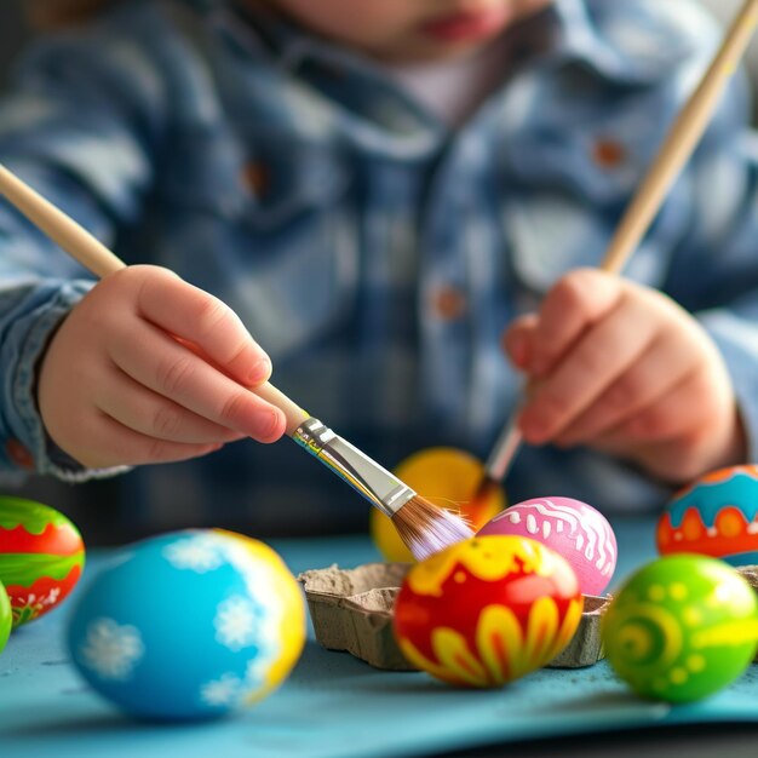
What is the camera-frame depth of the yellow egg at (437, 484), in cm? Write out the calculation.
Edge pixels: (377, 548), (502, 489)
Real size parallel to the image plane ≈ 9.4 cm
Size in pixels = √((502 - 377)² + (548 - 489)²) = 138 px
Focal length ≈ 1150 px
Depth = focal length × real size / size in pixels = 1150 × 9.4 / 138 = 78.3 cm
